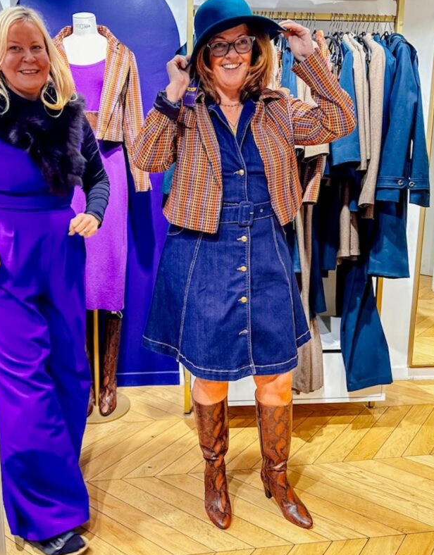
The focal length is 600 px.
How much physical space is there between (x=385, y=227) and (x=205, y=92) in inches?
42.5

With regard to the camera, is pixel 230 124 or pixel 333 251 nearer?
pixel 230 124

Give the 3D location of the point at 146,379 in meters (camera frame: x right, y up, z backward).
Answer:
(-0.37, -0.53, -3.14)

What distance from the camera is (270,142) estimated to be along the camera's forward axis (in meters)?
1.82

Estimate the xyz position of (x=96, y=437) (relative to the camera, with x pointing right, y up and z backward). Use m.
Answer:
(-0.52, -0.69, -2.61)

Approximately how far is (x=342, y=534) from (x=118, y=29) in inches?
91.4

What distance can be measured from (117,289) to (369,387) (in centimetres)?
122

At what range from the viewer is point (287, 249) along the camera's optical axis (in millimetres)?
1956

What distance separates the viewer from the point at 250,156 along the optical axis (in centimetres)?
181

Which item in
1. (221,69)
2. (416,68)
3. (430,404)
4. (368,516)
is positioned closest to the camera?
(221,69)

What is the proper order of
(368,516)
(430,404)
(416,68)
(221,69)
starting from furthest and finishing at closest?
(430,404) → (416,68) → (368,516) → (221,69)

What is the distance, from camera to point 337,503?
2175 mm

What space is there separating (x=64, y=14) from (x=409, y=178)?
172 centimetres

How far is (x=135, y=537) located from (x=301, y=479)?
679 mm

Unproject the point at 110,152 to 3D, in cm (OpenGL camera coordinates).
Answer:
(-47, 56, -264)

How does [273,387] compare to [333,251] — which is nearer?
[273,387]

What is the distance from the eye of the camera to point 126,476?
232 centimetres

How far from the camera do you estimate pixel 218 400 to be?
201 cm

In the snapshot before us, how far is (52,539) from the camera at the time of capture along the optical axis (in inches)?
73.5

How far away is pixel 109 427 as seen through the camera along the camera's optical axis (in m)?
2.70

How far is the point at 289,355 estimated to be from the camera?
1.91 metres

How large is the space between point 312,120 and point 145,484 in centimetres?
144
